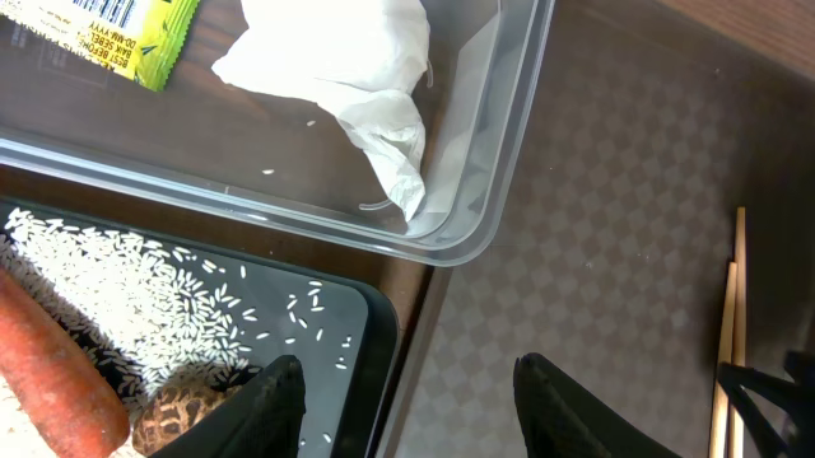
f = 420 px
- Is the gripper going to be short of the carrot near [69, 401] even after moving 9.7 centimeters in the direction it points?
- No
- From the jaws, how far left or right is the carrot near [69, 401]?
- Left by 14.7 centimeters
